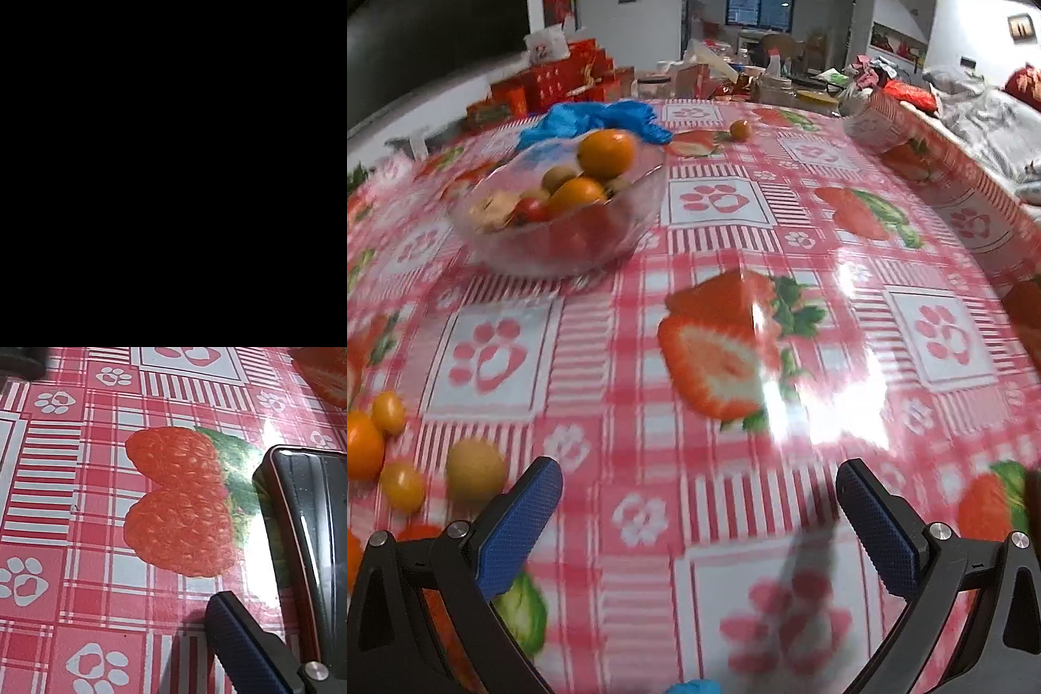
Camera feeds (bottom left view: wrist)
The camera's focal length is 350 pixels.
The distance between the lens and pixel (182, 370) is 20cm.
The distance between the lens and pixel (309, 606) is 13cm.
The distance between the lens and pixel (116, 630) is 11cm.
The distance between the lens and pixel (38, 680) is 9cm.
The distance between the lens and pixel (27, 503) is 13cm.
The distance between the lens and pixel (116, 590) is 12cm.
